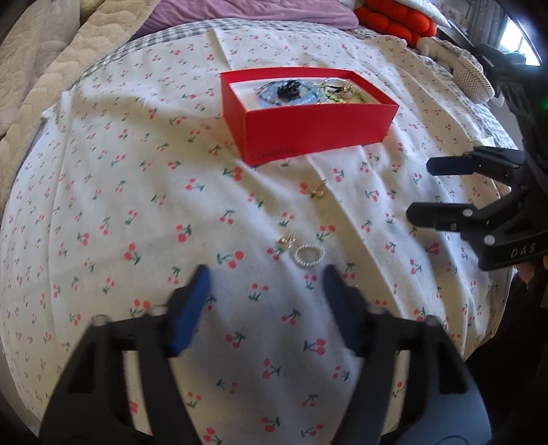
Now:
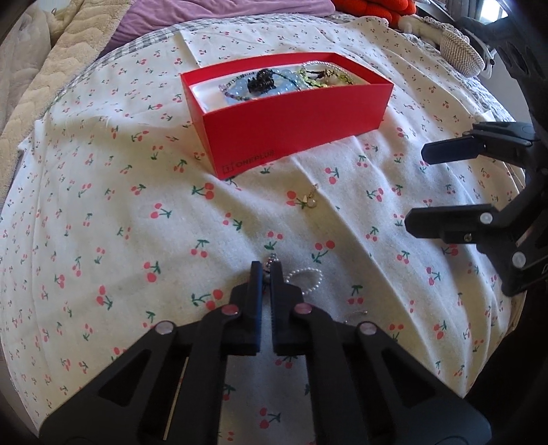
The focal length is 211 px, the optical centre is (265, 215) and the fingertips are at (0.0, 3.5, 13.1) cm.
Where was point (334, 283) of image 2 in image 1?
[333, 259]
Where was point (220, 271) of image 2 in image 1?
[243, 236]
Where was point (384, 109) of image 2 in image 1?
[388, 126]
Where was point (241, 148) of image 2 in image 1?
[269, 143]
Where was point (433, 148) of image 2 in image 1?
[437, 162]
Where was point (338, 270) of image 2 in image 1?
[336, 249]
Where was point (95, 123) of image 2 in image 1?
[131, 103]
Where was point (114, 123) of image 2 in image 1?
[152, 105]
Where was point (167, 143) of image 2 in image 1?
[203, 130]
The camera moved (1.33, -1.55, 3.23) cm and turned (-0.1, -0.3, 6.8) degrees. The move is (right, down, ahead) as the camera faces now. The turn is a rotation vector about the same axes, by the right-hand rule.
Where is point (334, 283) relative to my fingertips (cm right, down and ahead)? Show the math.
In image 1: (333, 259)
Lens distortion: too large to triangulate
Depth ≈ 12.0 cm
Right of the camera ≈ 4.3 cm
Down from the camera ≈ 4.2 cm
Offset = (right, down, depth) - fingertips = (4.3, 4.2, 12.0) - (0.0, 3.5, 13.1) = (4.3, 0.7, -1.1) cm
Between the fingers? maybe
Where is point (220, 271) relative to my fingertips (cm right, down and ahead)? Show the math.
In image 1: (243, 236)
Lens distortion: too large to triangulate
Depth ≈ 12.1 cm
Right of the camera = (x - centre x) · depth / focal length = (220 - 265) · 12.1 / 211 = -2.6 cm
Down from the camera = (y - centre y) · depth / focal length = (271 - 215) · 12.1 / 211 = 3.2 cm
Offset = (right, down, depth) - fingertips = (-2.6, 3.2, 12.1) - (0.0, 3.5, 13.1) = (-2.6, -0.3, -1.0) cm
Between the fingers? maybe
